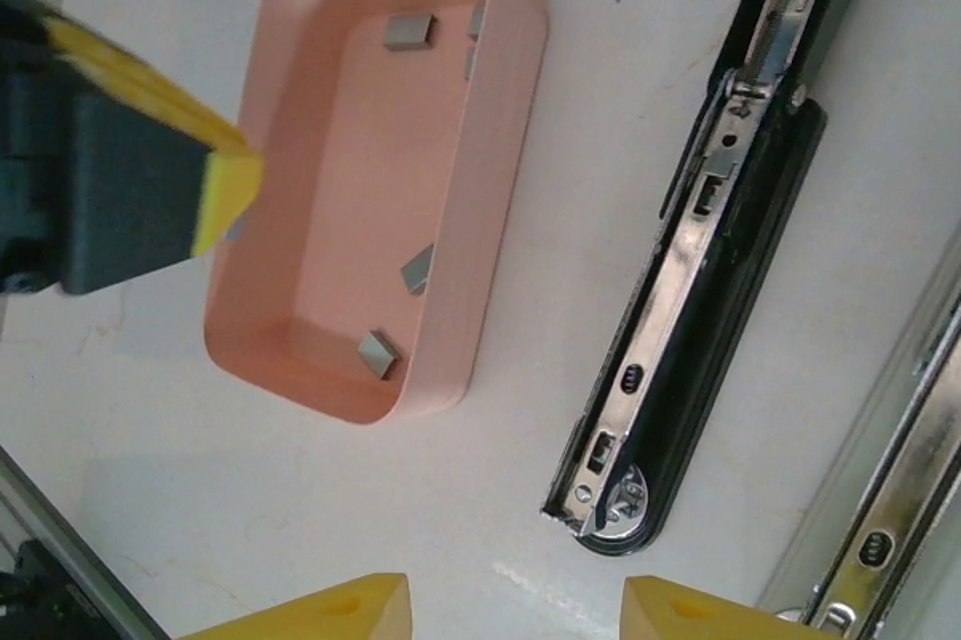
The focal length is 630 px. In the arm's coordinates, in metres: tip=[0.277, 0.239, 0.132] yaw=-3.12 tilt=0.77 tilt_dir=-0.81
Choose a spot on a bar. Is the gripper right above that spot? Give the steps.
Bar: at (942, 430)
Going straight down, the gripper lands at: (726, 515)
Gap right in the image ≈ 0.056 m
Gap up in the image ≈ 0.027 m
Image right, in the arm's axes = (cos(yaw), sin(yaw)) = (cos(-3.12), sin(-3.12)) = (-1.000, -0.022)
Image up, in the arm's axes = (-sin(yaw), cos(yaw)) = (0.022, -1.000)
Move = gap right × image right + gap up × image up = 0.056 × (-1.000, -0.022) + 0.027 × (0.022, -1.000) = (-0.055, -0.028) m
Target = tip + move = (0.277, 0.239) + (-0.055, -0.028) = (0.222, 0.211) m
Length of the move = √((-0.055)² + (-0.028)²) = 0.062 m
Lined up (within 0.02 m)? 0.062 ≥ 0.02, so no
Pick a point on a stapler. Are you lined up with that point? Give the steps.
Stapler: at (703, 302)
Going straight down, the gripper lands at: (726, 515)
Gap right in the image ≈ -0.002 m
Gap up in the image ≈ 0.063 m
Image right, in the arm's axes = (cos(yaw), sin(yaw)) = (cos(-3.12), sin(-3.12)) = (-1.000, -0.022)
Image up, in the arm's axes = (-sin(yaw), cos(yaw)) = (0.022, -1.000)
Move = gap right × image right + gap up × image up = -0.002 × (-1.000, -0.022) + 0.063 × (0.022, -1.000) = (0.003, -0.063) m
Target = tip + move = (0.277, 0.239) + (0.003, -0.063) = (0.280, 0.176) m
Length of the move = √(0.003² + (-0.063)²) = 0.063 m
Lined up (within 0.02 m)? 0.063 ≥ 0.02, so no
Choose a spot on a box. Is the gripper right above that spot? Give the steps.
Box: at (474, 237)
Going straight down, the gripper lands at: (726, 515)
Gap right in the image ≈ -0.080 m
Gap up in the image ≈ 0.094 m
Image right, in the arm's axes = (cos(yaw), sin(yaw)) = (cos(-3.12), sin(-3.12)) = (-1.000, -0.022)
Image up, in the arm's axes = (-sin(yaw), cos(yaw)) = (0.022, -1.000)
Move = gap right × image right + gap up × image up = -0.080 × (-1.000, -0.022) + 0.094 × (0.022, -1.000) = (0.082, -0.092) m
Target = tip + move = (0.277, 0.239) + (0.082, -0.092) = (0.359, 0.147) m
Length of the move = √(0.082² + (-0.092)²) = 0.123 m
Lined up (within 0.02 m)? 0.123 ≥ 0.02, so no
